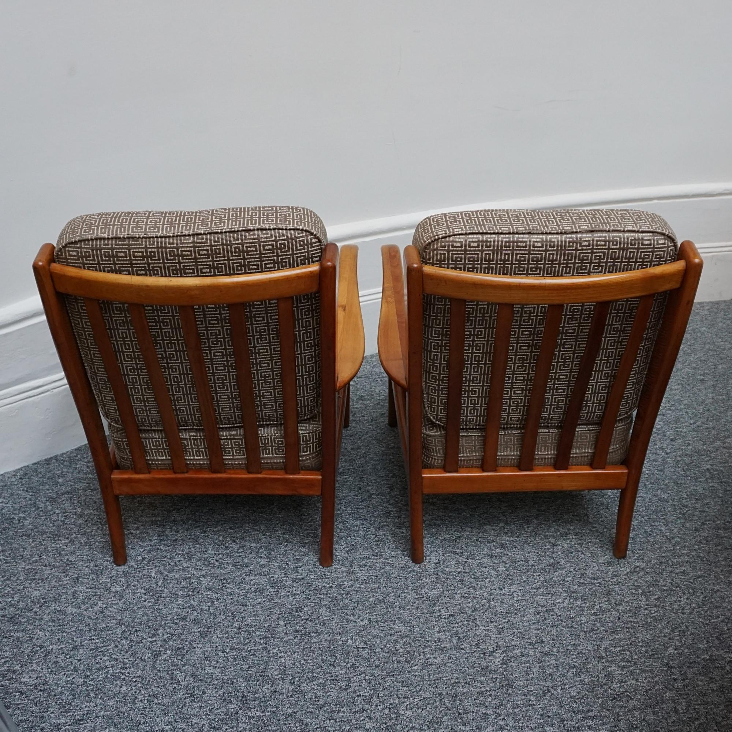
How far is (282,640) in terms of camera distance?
4.27 ft

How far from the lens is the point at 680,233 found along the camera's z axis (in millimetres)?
2457

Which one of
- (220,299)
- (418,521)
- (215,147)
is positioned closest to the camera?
(220,299)

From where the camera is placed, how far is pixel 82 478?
1.73 meters

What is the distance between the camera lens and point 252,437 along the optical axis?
4.31 ft

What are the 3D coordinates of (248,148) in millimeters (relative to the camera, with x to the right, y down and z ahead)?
(-326, -605, 1862)

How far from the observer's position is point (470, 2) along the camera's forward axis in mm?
1881

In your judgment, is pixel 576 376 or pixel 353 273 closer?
pixel 576 376

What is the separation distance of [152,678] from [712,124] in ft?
7.75

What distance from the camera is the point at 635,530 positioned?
5.02 ft

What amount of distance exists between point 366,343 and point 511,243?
4.27 feet

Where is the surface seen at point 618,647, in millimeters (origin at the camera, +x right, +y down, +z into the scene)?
(480, 535, 1272)

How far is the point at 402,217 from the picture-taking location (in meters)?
2.12

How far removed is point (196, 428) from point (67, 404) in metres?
0.67

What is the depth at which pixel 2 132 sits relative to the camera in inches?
60.4

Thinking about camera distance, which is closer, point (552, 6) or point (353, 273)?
point (353, 273)

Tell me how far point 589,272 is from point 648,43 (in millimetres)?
1412

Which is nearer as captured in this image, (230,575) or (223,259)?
(223,259)

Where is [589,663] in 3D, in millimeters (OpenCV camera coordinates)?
(416, 553, 1247)

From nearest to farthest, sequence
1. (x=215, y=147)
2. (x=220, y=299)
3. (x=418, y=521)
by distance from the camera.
(x=220, y=299), (x=418, y=521), (x=215, y=147)

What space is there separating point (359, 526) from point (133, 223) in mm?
852

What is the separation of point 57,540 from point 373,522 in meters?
0.73

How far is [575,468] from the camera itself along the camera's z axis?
4.54 feet
